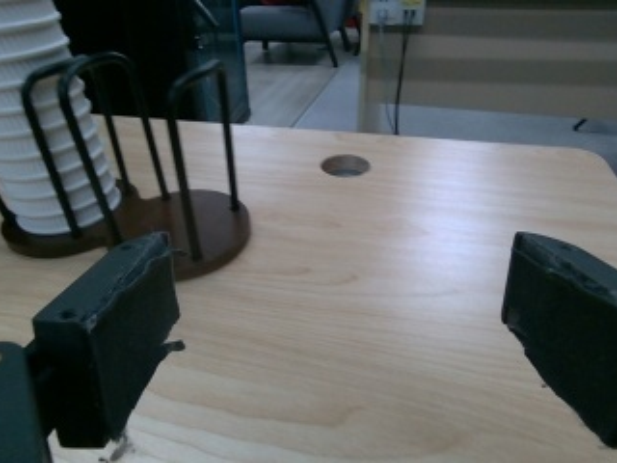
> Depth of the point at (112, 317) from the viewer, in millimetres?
68mm.
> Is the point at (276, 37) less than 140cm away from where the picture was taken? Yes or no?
No.
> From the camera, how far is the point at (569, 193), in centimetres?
36.9cm.
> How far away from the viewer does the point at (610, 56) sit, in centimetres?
128.0cm.
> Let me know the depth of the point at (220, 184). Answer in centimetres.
39.7cm.
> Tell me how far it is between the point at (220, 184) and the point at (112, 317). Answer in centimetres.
33.9cm.
